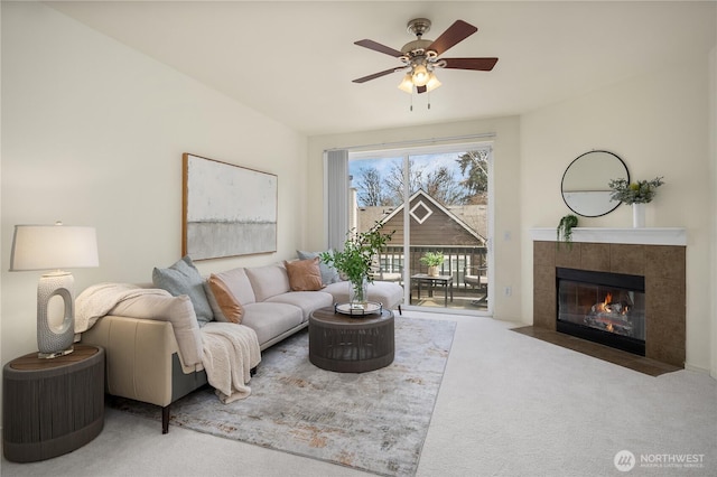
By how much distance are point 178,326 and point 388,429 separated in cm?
139

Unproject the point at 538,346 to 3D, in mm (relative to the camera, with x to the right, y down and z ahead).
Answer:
(1863, 1120, 3672)

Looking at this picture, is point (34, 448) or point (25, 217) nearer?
point (34, 448)

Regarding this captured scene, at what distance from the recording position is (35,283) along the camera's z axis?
2246 mm

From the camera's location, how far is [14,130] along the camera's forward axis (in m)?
2.13

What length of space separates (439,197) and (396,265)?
122cm

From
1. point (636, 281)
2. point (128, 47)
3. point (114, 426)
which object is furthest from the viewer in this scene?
point (636, 281)

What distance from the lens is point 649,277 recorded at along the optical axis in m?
3.36

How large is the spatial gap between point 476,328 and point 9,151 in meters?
4.44

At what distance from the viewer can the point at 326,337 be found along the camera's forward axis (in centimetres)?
299

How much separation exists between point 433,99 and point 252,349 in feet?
10.5

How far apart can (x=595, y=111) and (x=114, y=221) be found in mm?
4701

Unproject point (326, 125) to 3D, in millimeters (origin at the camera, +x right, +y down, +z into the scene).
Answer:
(-455, -1604, 5051)

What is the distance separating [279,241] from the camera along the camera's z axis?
4938 mm

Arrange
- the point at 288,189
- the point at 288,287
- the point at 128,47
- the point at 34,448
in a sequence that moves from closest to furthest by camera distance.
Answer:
the point at 34,448 < the point at 128,47 < the point at 288,287 < the point at 288,189

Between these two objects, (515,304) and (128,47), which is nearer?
(128,47)

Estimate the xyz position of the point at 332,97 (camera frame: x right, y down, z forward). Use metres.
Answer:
(-0.29, -1.56, 3.94)

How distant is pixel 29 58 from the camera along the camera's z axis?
220 centimetres

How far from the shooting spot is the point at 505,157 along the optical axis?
471cm

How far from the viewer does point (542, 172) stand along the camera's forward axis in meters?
4.35

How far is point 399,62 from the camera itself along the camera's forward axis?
3.11 metres

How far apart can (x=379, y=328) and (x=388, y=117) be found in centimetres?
288

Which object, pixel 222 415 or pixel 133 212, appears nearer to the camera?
pixel 222 415
